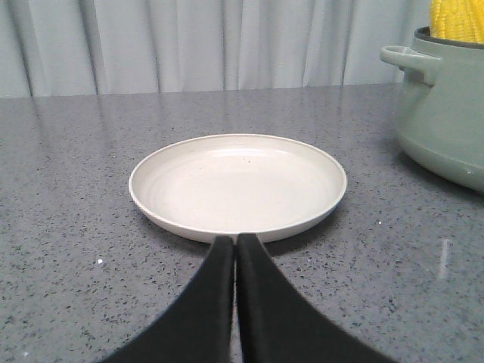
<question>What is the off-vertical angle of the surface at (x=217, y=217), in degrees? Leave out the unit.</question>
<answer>89</answer>
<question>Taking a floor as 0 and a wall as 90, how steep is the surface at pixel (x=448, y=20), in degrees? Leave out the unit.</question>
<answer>54</answer>
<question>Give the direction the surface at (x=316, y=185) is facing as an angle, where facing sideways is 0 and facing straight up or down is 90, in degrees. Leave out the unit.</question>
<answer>66</answer>
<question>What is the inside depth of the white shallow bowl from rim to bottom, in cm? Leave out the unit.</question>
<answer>2</answer>
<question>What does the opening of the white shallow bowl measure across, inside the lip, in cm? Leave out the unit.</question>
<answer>19</answer>
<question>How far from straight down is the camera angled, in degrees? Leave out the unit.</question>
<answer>62</answer>
